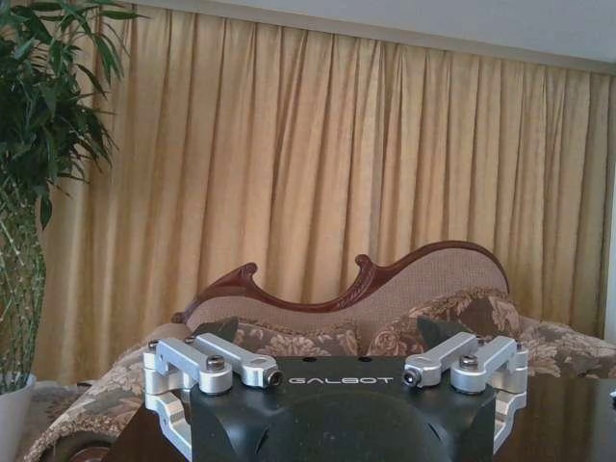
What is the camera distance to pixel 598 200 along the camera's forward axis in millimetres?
2696

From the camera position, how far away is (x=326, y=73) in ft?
7.972

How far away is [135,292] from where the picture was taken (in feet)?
7.513

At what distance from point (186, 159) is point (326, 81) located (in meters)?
1.017

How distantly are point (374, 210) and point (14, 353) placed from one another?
6.574ft

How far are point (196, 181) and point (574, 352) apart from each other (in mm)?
2054

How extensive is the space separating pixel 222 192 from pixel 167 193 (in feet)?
1.072

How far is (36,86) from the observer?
4.918ft

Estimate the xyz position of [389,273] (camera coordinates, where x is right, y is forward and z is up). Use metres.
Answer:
(0.410, 1.945, -0.196)

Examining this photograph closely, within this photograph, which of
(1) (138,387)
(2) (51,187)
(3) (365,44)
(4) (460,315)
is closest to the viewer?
(1) (138,387)

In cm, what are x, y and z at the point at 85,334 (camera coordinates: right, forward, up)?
(-132.3, 222.5, -58.4)

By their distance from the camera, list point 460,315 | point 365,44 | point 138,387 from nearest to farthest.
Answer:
point 138,387, point 460,315, point 365,44

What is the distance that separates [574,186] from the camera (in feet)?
8.791

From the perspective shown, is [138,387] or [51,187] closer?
[138,387]

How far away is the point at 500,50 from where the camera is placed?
8.250 ft

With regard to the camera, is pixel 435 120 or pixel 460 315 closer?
pixel 460 315

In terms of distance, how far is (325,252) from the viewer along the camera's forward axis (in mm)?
2426

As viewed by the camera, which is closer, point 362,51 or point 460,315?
point 460,315

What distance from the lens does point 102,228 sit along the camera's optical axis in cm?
224.6

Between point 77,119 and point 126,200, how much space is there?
2.366 feet

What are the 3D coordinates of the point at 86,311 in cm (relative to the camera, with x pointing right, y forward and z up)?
(-131.6, 222.4, -44.7)

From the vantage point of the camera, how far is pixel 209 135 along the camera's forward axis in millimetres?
2333

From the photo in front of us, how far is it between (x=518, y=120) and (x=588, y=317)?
1.498 m
